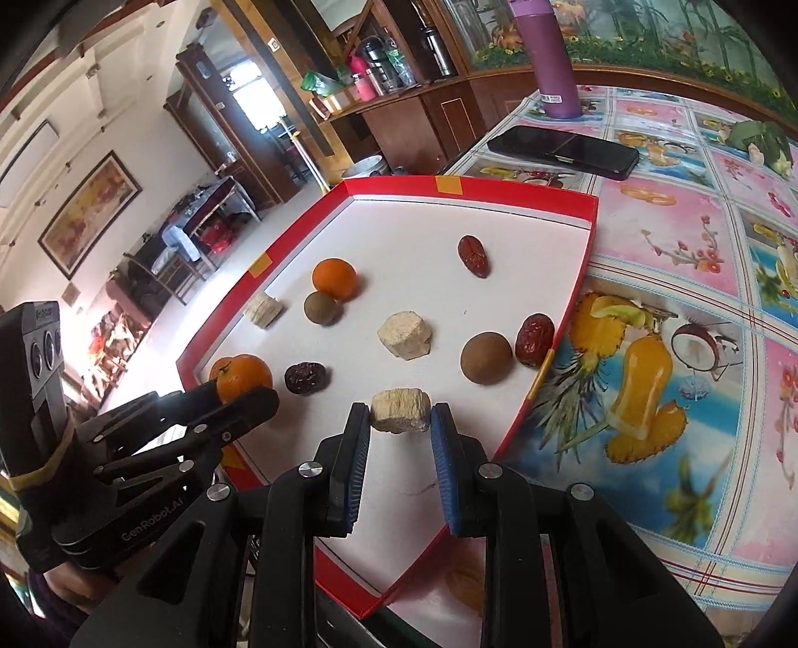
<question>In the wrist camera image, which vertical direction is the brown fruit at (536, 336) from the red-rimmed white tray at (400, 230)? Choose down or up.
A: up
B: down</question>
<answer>B: down</answer>
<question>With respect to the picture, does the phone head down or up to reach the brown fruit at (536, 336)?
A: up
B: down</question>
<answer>B: down</answer>
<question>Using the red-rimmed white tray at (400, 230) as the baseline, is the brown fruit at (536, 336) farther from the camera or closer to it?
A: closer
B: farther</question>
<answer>A: closer</answer>
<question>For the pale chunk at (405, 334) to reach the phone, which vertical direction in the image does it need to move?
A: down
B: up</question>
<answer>B: up</answer>
